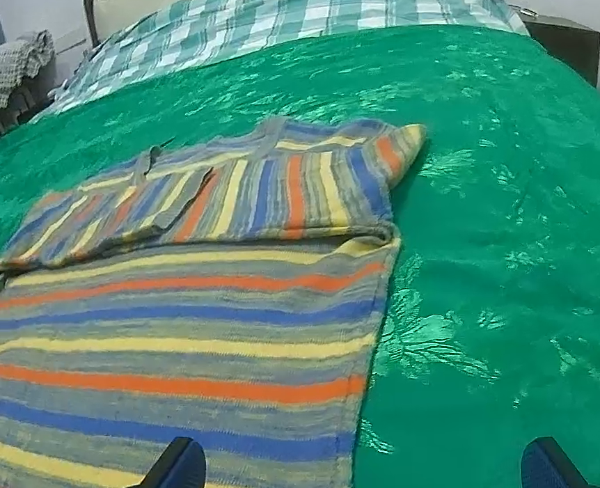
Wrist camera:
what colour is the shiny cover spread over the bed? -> it's green.
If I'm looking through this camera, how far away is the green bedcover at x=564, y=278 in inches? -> 8.2
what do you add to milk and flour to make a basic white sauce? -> butter
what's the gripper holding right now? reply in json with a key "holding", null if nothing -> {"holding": null}
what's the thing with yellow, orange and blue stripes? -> it's a knitted top, like a sweater, partly folded over.
